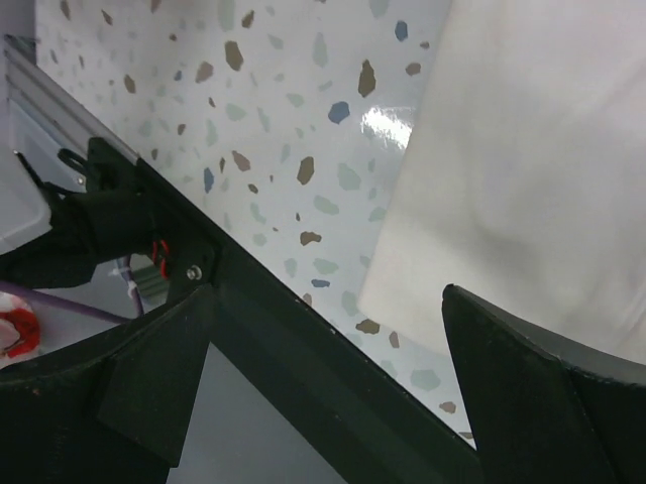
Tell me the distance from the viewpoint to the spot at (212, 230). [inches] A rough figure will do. The depth is 13 inches.
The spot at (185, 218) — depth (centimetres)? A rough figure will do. 34 centimetres or so.
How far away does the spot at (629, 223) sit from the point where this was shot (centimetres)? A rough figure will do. It's roughly 17 centimetres from the lens.
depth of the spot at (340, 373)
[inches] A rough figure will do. The spot at (340, 373) sits about 12 inches away.
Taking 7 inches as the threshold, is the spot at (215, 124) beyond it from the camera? Yes
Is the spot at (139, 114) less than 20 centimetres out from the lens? No
